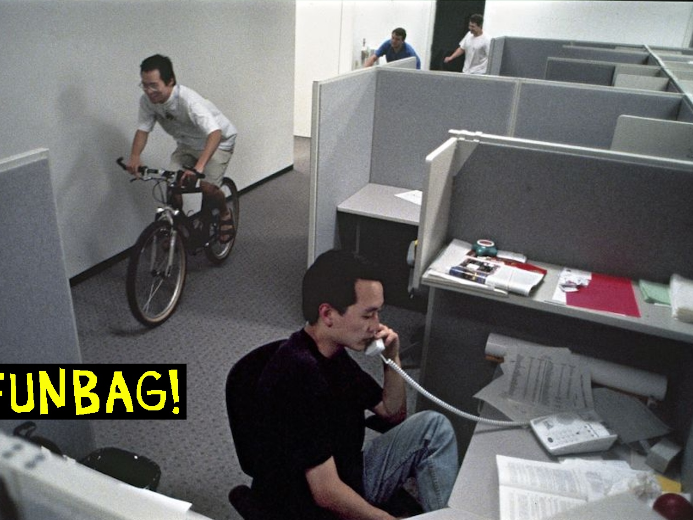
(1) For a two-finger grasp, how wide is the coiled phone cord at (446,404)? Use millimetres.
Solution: 14 millimetres
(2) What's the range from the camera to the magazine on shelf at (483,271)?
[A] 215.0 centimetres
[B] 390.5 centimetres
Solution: [A] 215.0 centimetres
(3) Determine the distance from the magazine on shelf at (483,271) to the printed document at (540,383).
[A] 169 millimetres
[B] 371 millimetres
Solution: [B] 371 millimetres
